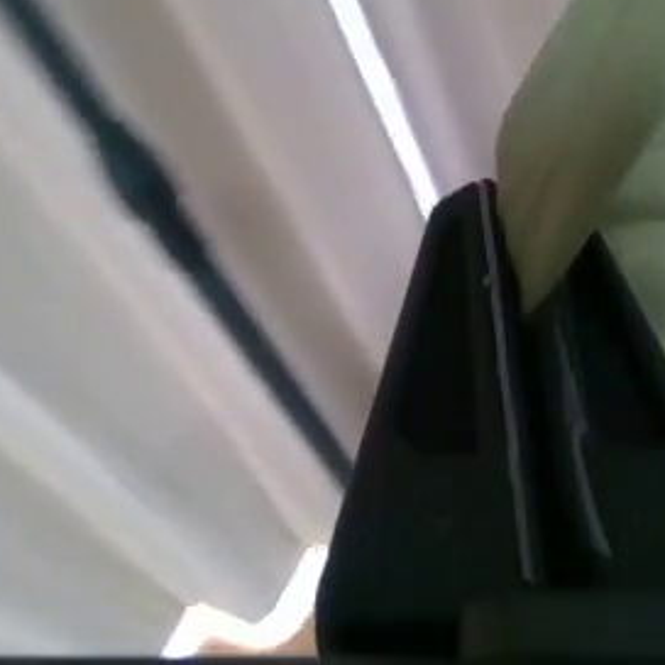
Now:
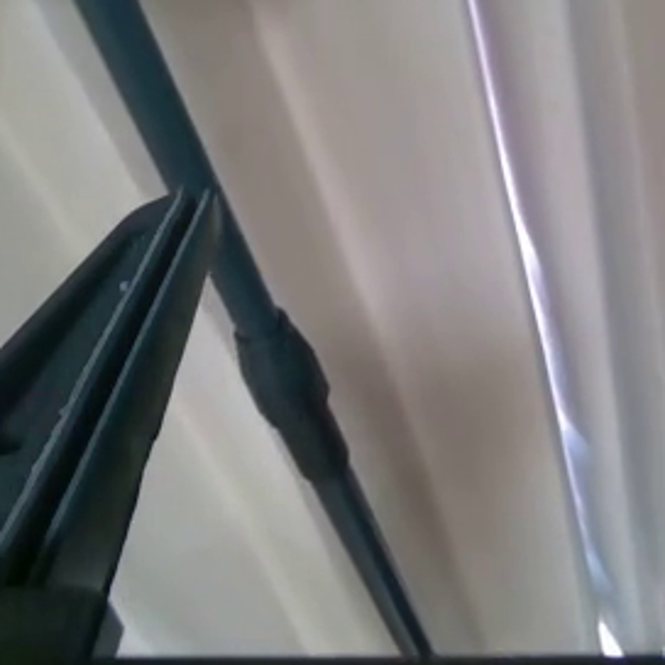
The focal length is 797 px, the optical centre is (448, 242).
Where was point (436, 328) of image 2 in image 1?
[322, 173]
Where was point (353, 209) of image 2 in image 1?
[227, 67]
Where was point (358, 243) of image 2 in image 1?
[239, 100]
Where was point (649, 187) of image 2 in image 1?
[495, 25]
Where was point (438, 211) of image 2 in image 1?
[300, 60]
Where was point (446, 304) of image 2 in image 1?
[325, 148]
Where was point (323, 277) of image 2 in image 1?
[213, 134]
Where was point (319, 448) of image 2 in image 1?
[183, 245]
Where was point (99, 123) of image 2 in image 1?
out of view
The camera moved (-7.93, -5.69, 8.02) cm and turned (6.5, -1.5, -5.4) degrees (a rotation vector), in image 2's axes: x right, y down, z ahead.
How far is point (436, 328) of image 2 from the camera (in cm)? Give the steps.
In image 1: (322, 173)
Lens distortion: small
Without the rotation = (322, 173) rotated by (-6.5, 1.5, 5.4) degrees = (347, 253)
Parallax in x = 347 − 436 = -89 px
Pixels from centre = 347 − 448 = -101 px
Depth = (focal length × move right − pixels from centre × move ahead) ÷ parallax = (797 × (-7.93) − (-101) × 8.02) ÷ (-89) = (-6320.21 − (-810.02)) ÷ (-89) = -5510.19 ÷ (-89) = 61.9 cm
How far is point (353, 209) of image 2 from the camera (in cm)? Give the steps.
In image 1: (227, 67)
Lens distortion: small
Without the rotation = (227, 67) rotated by (-6.5, 1.5, 5.4) degrees = (266, 142)
Parallax in x = 266 − 353 = -87 px
Pixels from centre = 266 − 448 = -182 px
Depth = (focal length × move right − pixels from centre × move ahead) ÷ parallax = (797 × (-7.93) − (-182) × 8.02) ÷ (-87) = (-6320.21 − (-1459.64)) ÷ (-87) = -4860.57 ÷ (-87) = 55.9 cm
